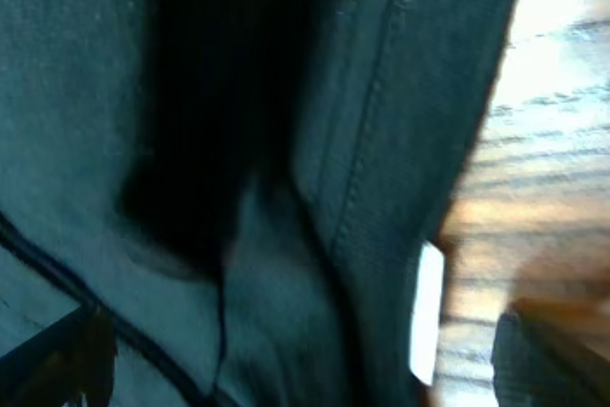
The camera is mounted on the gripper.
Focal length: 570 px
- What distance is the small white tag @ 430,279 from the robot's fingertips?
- Approx. 2.7cm.
